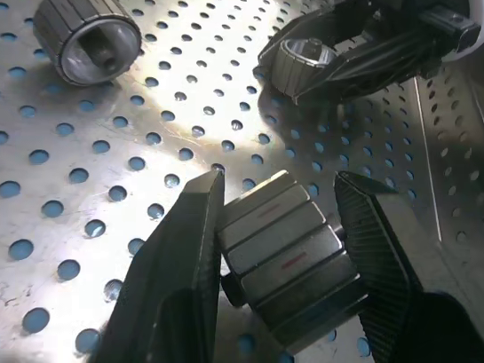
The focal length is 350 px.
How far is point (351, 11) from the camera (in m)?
0.206
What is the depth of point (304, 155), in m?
0.173
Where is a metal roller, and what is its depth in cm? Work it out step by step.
Location: (87, 34)
Opposite edges: (50, 57), (124, 8)
Span in the image = √((124 - 50)² + (57 - 8)²) = 89 px
True span ≈ 3.4 cm
Distance = focal length × true span / span in the image = 350 × 3.4 / 89 = 13.4 cm
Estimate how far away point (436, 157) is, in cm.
20.9
